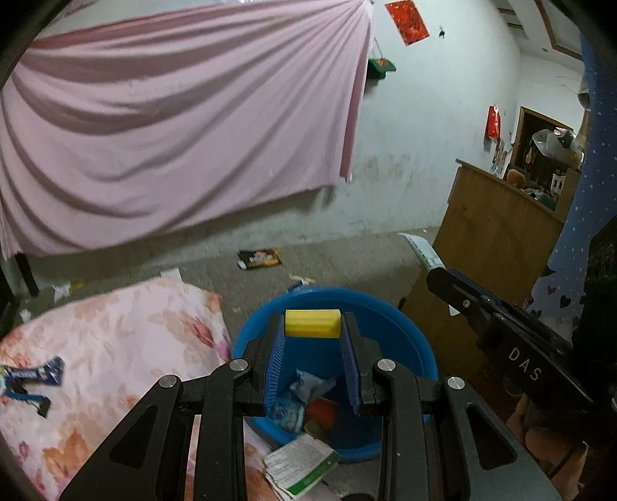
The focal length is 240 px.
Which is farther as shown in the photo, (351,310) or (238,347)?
(351,310)

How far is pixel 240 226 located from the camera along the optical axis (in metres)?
1.11

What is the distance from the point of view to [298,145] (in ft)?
3.04

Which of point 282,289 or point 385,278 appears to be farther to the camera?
point 385,278

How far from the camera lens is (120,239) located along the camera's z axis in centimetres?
71.3

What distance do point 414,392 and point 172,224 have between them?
38.51 inches

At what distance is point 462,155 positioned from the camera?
5.401 feet

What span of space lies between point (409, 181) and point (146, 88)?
1622 mm

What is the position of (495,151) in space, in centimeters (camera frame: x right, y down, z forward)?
(223.7, -131.0, 195.6)

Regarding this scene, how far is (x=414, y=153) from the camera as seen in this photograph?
1.37 meters

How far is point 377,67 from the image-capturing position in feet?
2.65

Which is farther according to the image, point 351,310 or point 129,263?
point 129,263

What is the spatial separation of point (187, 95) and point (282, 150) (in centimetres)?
46.2

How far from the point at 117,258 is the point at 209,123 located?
733mm

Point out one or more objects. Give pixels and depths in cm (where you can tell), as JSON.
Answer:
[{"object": "blue bucket", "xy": [393, 323], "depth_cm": 33.8}, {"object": "blue wrapper", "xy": [34, 375]}, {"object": "floral pink cloth", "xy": [115, 347], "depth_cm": 17.4}, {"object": "white-green carton", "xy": [300, 466]}, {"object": "dark packet", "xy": [260, 259], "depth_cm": 116.4}, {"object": "wooden cabinet", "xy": [489, 246], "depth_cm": 52.5}]

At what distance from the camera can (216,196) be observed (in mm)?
880

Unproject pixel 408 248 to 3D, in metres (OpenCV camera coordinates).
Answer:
(0.691, -0.080, 1.562)

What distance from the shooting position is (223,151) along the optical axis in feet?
2.63
